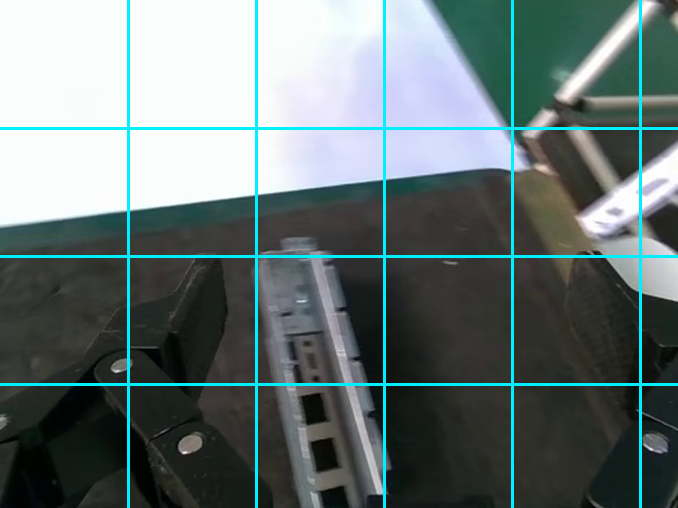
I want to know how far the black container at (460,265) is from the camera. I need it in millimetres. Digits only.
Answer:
330
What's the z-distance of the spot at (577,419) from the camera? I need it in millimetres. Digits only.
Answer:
302
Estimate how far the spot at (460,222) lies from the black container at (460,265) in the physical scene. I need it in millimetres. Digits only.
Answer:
31
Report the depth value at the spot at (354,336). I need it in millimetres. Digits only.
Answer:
282
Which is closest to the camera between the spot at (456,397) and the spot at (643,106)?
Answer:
spot at (456,397)
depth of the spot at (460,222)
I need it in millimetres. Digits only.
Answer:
347
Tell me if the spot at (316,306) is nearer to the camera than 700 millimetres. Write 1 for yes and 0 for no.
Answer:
1
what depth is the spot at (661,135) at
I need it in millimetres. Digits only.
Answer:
1303
